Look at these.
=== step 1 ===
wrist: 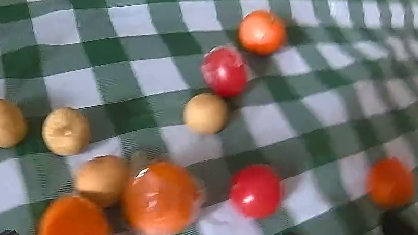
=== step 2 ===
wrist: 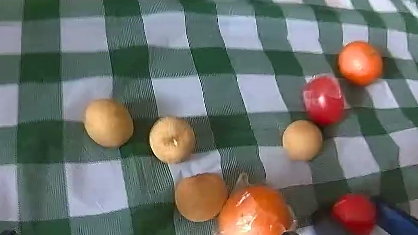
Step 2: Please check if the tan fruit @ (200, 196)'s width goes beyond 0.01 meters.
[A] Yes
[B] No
A
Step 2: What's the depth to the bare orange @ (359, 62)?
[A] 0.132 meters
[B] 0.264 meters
B
